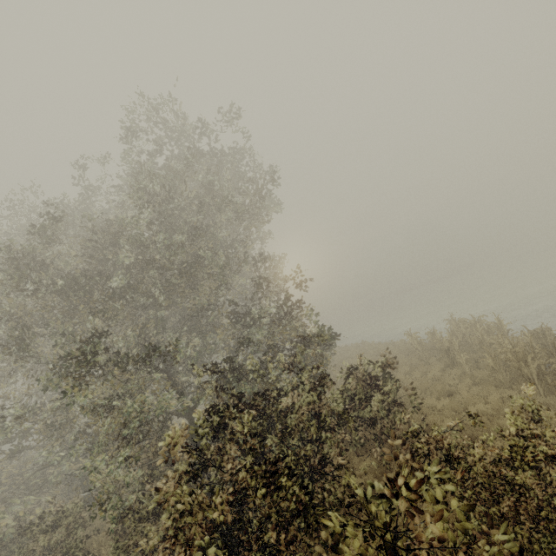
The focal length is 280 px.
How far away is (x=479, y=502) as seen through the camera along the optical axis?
15.1 feet

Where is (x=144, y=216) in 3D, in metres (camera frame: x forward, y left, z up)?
(8.45, 4.05, 1.86)

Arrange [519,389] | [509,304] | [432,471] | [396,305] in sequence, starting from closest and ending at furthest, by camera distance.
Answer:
[432,471], [519,389], [509,304], [396,305]

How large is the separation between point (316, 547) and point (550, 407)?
941 cm

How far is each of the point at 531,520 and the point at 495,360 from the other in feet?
27.4

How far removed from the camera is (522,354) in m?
9.49

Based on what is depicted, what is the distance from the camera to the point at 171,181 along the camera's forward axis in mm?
10320

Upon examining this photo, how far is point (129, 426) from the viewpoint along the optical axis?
6.99 m

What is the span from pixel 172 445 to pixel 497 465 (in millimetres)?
5026

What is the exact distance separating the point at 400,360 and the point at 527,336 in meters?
7.22

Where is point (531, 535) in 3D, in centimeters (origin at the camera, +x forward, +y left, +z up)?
(414, -378, -384)

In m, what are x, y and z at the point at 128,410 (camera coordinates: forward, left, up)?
(6.73, 3.63, -3.21)

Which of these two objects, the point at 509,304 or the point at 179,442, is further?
the point at 509,304

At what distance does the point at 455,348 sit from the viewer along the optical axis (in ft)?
48.0

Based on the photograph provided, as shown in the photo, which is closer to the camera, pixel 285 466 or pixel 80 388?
pixel 285 466

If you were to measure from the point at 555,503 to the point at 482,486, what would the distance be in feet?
2.67

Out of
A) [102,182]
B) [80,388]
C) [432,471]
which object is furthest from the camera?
[102,182]

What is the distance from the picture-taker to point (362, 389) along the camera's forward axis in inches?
378

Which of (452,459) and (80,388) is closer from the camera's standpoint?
(452,459)

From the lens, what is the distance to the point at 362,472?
29.3 feet

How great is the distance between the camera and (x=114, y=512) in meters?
7.45
